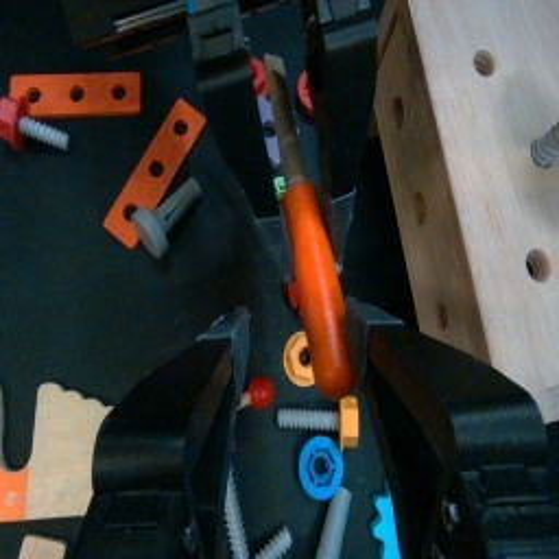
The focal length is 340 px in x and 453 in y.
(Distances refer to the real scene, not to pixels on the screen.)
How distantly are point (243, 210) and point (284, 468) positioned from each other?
15.9cm

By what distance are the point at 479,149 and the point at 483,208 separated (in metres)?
0.026

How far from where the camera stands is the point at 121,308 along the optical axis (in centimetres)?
26.9

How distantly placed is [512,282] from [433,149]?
6.8 cm

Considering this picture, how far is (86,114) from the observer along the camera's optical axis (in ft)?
0.978

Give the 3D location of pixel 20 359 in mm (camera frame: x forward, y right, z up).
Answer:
(255, -196, -46)

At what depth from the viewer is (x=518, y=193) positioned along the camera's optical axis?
183 millimetres

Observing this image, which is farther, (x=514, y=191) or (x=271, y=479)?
(x=271, y=479)

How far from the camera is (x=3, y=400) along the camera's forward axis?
0.247m

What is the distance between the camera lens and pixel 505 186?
7.20 inches

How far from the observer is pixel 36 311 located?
264 millimetres

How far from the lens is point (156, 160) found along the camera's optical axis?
29.3 cm

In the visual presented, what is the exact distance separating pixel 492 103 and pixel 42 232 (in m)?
0.329

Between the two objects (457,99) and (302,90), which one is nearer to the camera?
(457,99)

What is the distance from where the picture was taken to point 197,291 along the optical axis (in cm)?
27.7

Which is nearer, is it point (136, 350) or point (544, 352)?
point (544, 352)

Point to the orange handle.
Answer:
[317, 287]

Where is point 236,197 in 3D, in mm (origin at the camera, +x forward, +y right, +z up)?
(298, -38, 52)
